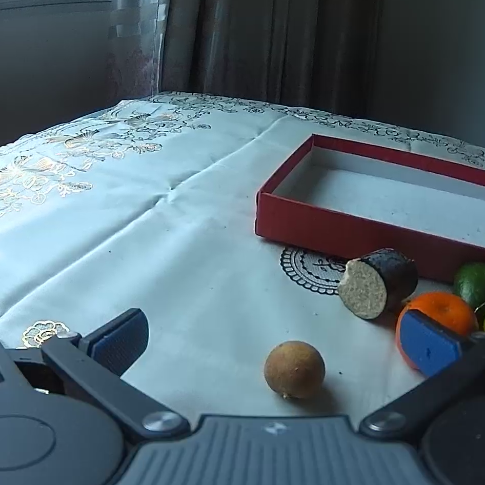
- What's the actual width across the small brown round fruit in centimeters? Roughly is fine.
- 3 centimetres
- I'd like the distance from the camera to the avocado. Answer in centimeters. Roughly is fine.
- 21 centimetres
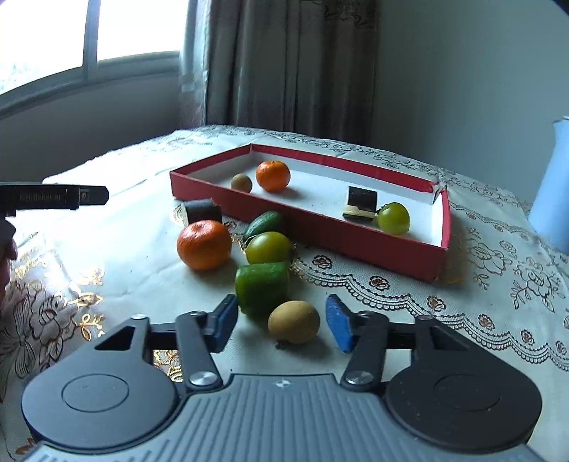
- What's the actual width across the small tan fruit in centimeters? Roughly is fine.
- 3 centimetres
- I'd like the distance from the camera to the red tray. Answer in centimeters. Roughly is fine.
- 22 centimetres
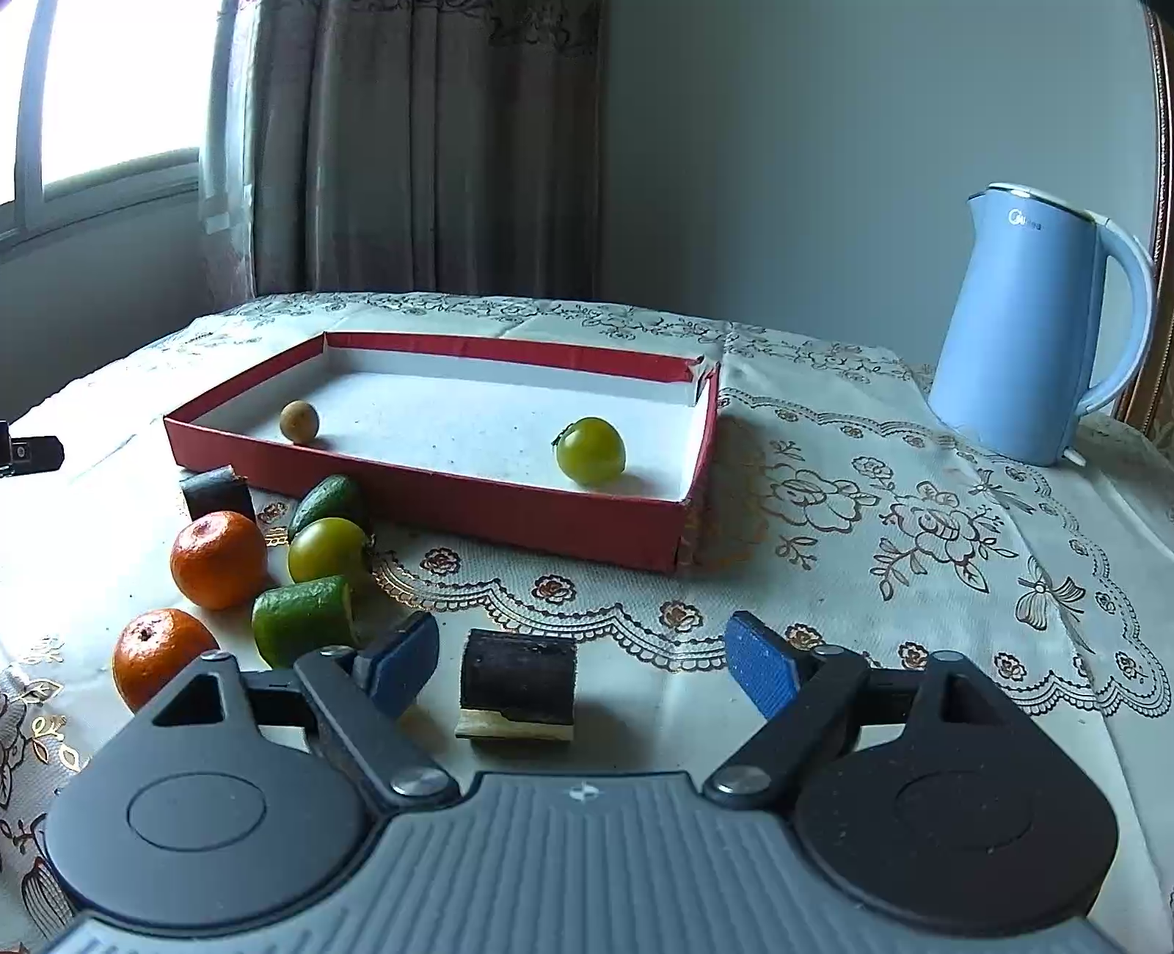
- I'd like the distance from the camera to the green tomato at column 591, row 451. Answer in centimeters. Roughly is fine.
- 27 centimetres
